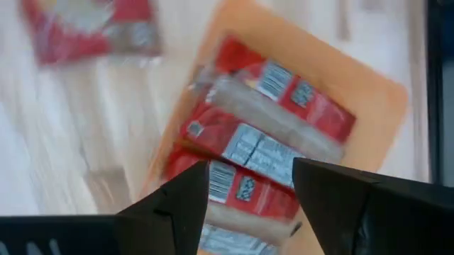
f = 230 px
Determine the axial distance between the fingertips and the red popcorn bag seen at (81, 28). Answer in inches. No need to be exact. about 5 in
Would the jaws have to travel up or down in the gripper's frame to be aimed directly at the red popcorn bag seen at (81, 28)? up
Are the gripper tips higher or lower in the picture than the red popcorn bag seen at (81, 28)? lower
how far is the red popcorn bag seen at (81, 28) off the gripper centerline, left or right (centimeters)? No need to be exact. left: 14 cm
